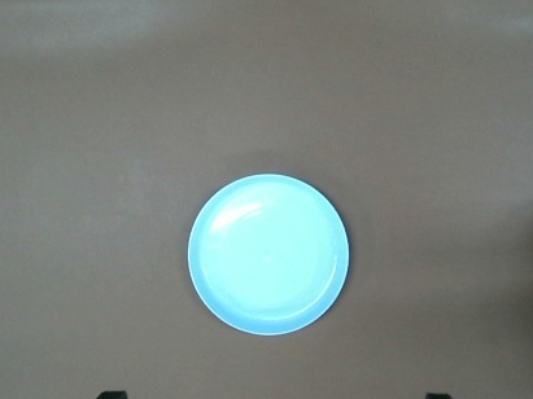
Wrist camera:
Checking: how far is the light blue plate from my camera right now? 23.3 inches
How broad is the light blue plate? 7.3 inches
